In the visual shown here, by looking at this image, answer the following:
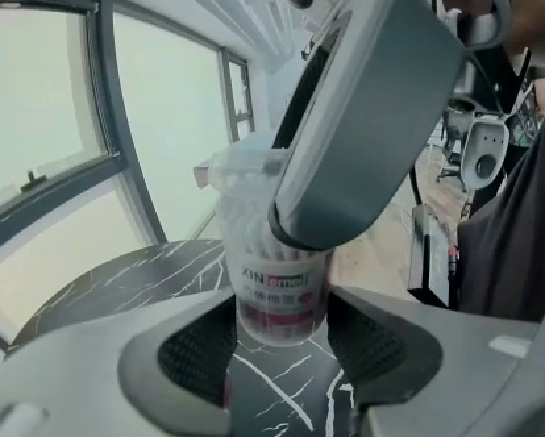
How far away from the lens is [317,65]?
8.7 centimetres

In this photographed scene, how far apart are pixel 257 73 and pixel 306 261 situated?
3485 millimetres

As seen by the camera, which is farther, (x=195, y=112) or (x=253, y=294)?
(x=195, y=112)

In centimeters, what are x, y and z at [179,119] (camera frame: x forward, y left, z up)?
(133.9, 72.5, 74.7)

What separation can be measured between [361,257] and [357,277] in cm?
19.3

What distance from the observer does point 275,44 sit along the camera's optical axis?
8.162ft

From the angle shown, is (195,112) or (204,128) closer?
(195,112)

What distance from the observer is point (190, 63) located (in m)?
1.346

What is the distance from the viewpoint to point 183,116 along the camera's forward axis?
1.387m

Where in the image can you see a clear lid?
[232, 167]

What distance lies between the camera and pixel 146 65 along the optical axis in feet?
2.991

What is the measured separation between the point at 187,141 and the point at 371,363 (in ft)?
5.669

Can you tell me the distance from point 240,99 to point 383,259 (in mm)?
2745

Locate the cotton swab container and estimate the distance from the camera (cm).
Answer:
(279, 296), 8.9 cm

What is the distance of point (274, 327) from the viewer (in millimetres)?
100

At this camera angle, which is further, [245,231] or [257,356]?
[257,356]

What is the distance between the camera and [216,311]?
9.2 centimetres

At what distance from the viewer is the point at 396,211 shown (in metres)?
1.797

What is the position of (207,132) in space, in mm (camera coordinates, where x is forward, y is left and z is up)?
(1787, 648, 832)
